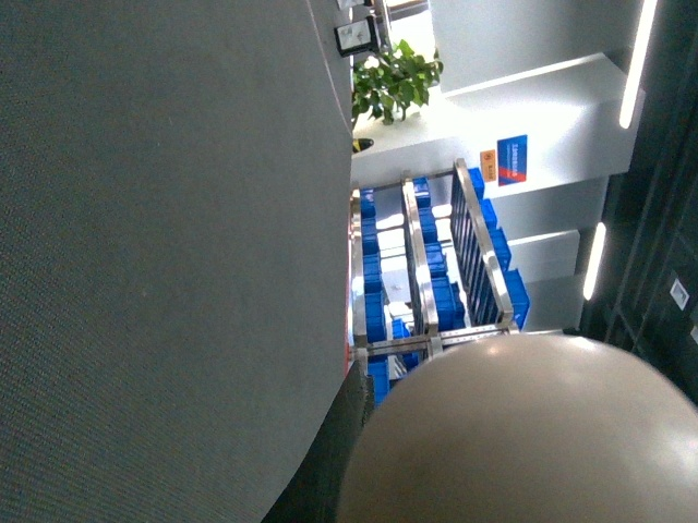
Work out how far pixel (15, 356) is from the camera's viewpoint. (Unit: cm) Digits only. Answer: 19.0
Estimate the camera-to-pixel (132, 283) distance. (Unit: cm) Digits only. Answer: 27.0
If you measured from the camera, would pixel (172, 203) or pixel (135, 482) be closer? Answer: pixel (135, 482)
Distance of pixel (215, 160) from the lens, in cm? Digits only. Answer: 41.9
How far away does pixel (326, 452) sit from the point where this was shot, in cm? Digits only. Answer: 8.5
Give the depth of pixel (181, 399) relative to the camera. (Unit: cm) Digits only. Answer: 29.7
